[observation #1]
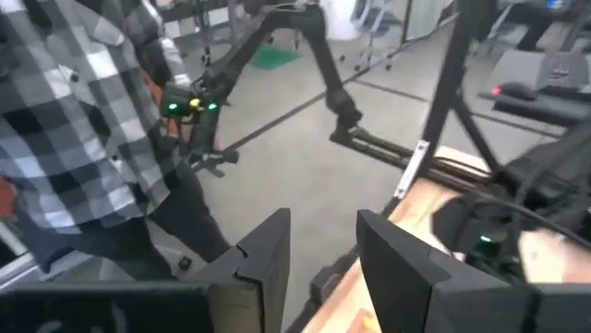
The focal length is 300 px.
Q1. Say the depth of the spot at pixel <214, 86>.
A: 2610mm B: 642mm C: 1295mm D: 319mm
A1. B: 642mm

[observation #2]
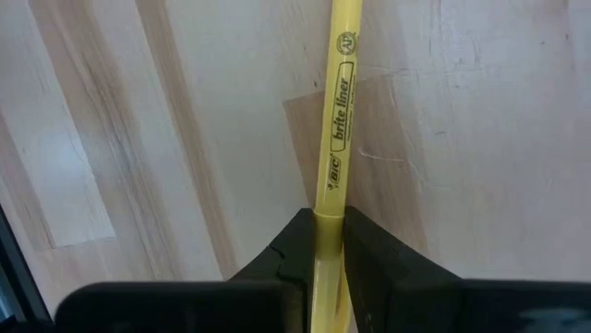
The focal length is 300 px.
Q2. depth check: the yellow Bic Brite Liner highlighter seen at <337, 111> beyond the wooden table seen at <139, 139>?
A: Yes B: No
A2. B: No

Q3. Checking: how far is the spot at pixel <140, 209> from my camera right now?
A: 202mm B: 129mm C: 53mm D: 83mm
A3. B: 129mm

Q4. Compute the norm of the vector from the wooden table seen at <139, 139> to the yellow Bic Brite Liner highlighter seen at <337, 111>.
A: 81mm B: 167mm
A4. A: 81mm

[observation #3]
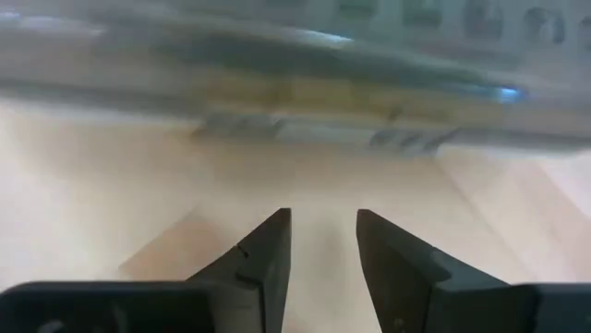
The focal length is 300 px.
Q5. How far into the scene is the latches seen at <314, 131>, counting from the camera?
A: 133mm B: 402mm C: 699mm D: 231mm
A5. A: 133mm

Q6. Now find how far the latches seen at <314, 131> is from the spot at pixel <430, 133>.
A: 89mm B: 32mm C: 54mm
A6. C: 54mm

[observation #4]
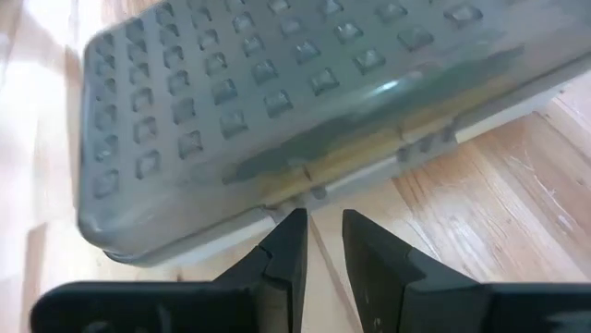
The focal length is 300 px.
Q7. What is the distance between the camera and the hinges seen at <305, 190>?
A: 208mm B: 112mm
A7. B: 112mm

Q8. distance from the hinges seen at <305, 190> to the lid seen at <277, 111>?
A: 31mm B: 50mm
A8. A: 31mm

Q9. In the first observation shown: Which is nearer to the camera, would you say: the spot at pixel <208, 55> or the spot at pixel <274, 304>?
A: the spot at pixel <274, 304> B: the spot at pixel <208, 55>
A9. A: the spot at pixel <274, 304>

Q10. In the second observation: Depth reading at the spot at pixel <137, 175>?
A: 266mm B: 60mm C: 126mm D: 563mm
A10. C: 126mm

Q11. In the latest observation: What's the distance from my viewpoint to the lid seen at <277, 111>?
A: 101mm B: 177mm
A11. A: 101mm

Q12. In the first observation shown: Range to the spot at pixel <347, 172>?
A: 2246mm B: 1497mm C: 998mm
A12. A: 2246mm

